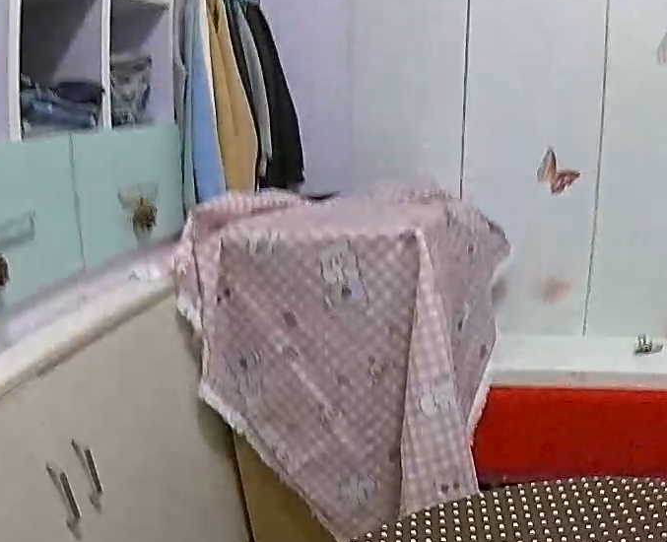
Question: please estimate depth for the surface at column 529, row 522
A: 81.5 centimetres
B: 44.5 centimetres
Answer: B

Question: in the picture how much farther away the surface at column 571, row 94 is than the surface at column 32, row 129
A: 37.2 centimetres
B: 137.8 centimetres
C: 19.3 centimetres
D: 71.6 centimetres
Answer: D

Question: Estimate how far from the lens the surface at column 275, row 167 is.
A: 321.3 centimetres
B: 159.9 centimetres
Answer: B

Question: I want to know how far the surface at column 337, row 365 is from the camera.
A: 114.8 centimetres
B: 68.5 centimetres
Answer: A

